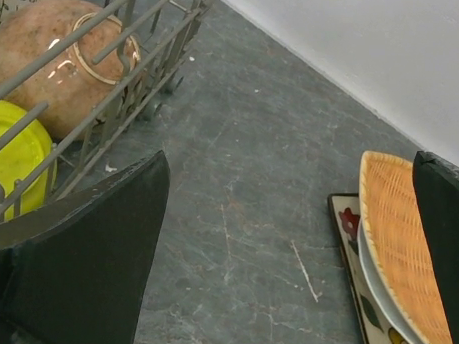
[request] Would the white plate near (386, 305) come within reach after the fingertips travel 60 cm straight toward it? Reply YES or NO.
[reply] YES
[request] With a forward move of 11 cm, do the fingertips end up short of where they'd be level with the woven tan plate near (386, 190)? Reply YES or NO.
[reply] YES
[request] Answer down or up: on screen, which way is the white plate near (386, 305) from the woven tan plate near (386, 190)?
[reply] Down
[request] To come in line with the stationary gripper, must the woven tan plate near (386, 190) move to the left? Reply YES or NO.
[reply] YES
